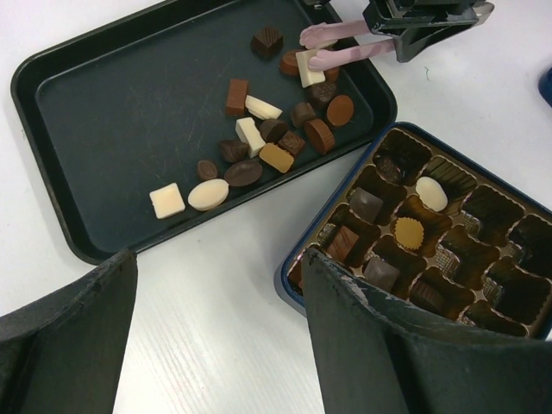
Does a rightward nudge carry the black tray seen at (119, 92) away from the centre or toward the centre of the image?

toward the centre

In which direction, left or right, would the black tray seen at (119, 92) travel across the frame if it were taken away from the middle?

left

